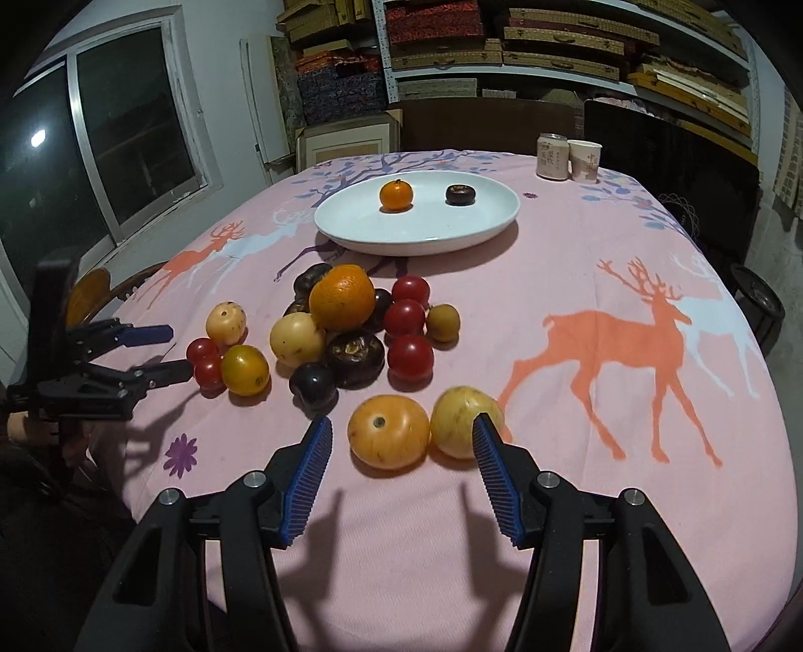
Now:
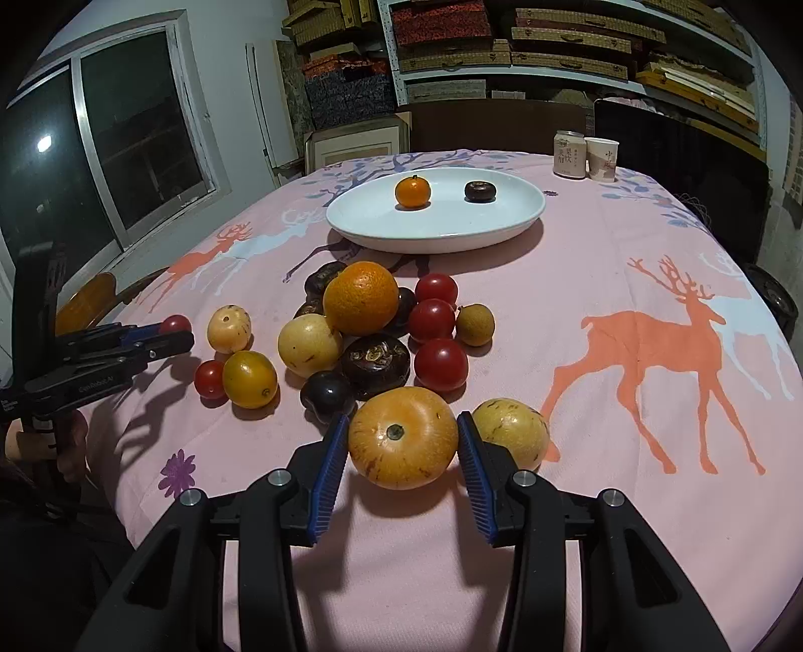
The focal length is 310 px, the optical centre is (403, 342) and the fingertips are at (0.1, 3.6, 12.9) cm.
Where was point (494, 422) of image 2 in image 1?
[460, 404]
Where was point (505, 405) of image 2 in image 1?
[469, 391]
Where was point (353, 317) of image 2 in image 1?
[334, 316]
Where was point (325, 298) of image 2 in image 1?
[311, 298]
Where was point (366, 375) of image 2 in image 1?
[346, 366]
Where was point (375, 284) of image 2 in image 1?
[354, 287]
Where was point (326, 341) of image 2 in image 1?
[312, 336]
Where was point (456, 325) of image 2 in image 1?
[426, 323]
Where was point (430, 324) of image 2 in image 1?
[402, 322]
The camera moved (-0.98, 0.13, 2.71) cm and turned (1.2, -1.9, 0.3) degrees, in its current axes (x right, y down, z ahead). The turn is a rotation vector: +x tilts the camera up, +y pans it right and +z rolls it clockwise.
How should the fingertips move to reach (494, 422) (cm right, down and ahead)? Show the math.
Same point in image 1: (460, 404)
Lens distortion: too large to triangulate
Estimated depth ≈ 12.0 cm
Right of the camera ≈ 3.7 cm
Down from the camera ≈ 3.3 cm
Offset = (right, down, depth) - fingertips = (3.7, 3.3, 12.0) - (0.1, 3.6, 12.9) = (3.6, -0.3, -0.9) cm
Between the fingers? maybe
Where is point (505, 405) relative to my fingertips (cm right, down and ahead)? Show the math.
Same point in image 1: (469, 391)
Lens distortion: too large to triangulate
Estimated depth ≈ 12.6 cm
Right of the camera ≈ 4.4 cm
Down from the camera ≈ 2.7 cm
Offset = (right, down, depth) - fingertips = (4.4, 2.7, 12.6) - (0.1, 3.6, 12.9) = (4.3, -0.9, -0.3) cm
Between the fingers? maybe
